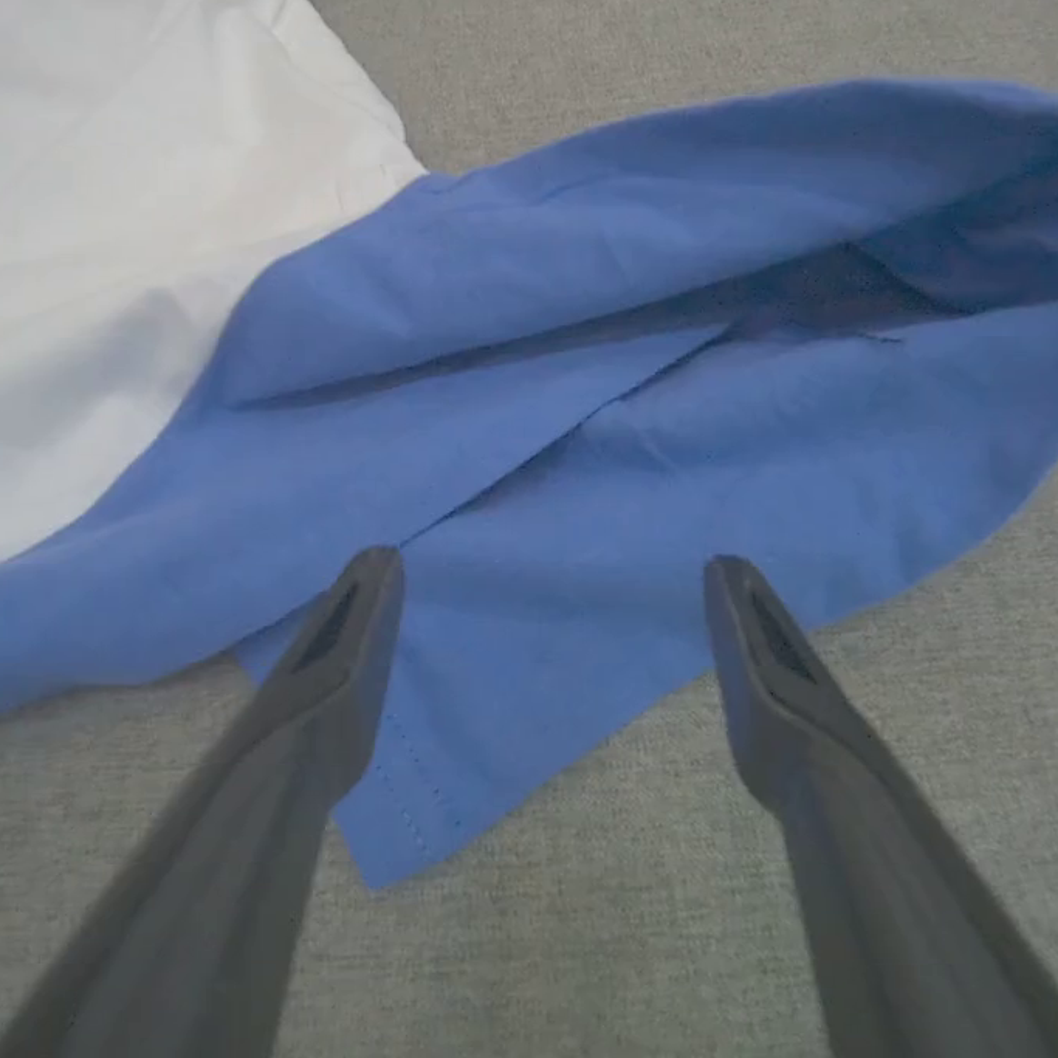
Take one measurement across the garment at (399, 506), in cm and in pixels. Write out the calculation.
True span ≈ 11.7 cm
Edge pixels: (272, 263), (543, 779)
Apparent span = √((543 - 272)² + (779 - 263)²) = 583 px
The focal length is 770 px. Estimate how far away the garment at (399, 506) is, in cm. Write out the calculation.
Distance from the camera = focal length × true span / apparent span = 770 × 11.7 / 583 = 15.5 cm
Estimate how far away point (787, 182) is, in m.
0.143
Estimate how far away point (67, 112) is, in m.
0.249
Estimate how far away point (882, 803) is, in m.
0.069
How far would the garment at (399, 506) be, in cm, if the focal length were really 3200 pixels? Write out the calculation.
Distance from the camera = focal length × true span / apparent span = 3200 × 11.7 / 583 = 64.2 cm
